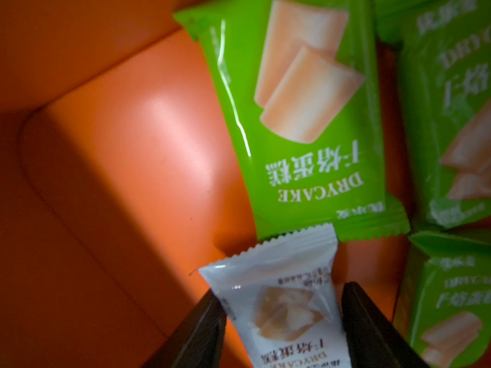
Measured left/right from the fingertips, the white packet at <271, 285> sits 2 millimetres to the left.
